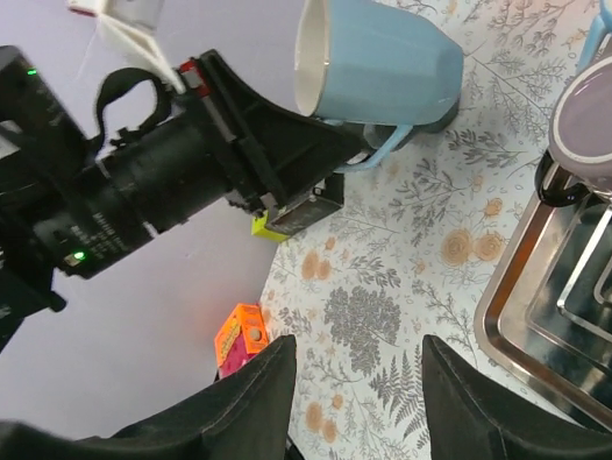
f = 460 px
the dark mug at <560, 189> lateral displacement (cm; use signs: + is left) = -17
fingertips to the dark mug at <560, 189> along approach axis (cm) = 23
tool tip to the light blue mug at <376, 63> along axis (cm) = 22
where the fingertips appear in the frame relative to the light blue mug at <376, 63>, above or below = below
